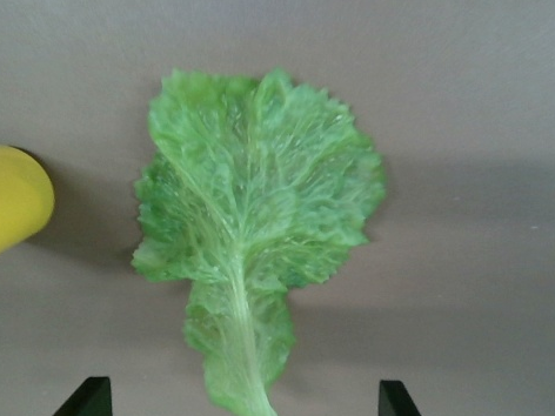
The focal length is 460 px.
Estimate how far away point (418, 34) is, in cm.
20.3
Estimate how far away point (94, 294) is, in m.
0.245
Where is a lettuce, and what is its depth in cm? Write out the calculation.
Position in the image: (259, 190)
Opposite edges: (187, 340), (295, 85)
Span in pixels = sqrt((295 - 187)^2 + (340 - 85)^2) = 277 px
Physical span ≈ 13.4 cm
Distance from the camera = focal length * physical span / span in pixels = 460 * 13.4 / 277 = 22.3 cm
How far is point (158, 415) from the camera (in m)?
0.268
